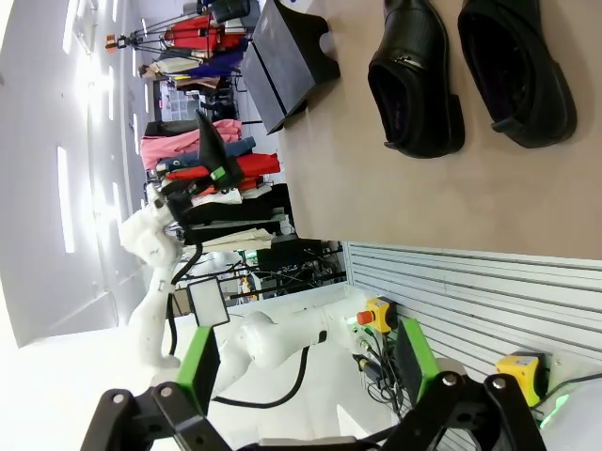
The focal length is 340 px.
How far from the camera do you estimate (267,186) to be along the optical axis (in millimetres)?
2329

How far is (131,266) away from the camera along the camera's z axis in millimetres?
5256

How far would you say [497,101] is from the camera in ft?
0.857

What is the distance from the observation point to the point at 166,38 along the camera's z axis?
379.7cm

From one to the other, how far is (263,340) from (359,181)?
50.0 cm

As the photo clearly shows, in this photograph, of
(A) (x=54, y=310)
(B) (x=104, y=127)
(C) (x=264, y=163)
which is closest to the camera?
(C) (x=264, y=163)

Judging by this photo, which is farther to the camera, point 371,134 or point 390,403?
point 390,403

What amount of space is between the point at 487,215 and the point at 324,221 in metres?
0.557

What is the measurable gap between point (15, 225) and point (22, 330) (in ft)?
3.022

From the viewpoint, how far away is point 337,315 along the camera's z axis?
1.007 meters

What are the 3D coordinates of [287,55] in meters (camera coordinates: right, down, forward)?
(-0.035, -0.394, 0.701)

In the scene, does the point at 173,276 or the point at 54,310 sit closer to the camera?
the point at 173,276

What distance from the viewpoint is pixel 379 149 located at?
596 mm

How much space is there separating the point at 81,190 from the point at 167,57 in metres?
2.263

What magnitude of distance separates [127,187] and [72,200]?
2.148m

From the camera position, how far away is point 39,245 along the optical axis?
2.629 metres

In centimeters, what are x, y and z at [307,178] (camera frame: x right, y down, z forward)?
(1.2, -15.2, 99.4)

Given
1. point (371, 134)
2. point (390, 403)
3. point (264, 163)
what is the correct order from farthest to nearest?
point (264, 163) → point (390, 403) → point (371, 134)

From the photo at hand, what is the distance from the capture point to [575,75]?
0.224 metres

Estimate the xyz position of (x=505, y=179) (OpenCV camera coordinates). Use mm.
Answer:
(235, -59, 346)

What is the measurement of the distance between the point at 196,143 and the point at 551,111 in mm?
2191

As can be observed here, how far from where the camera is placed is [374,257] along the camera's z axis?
0.977 m

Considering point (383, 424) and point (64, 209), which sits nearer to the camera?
point (383, 424)
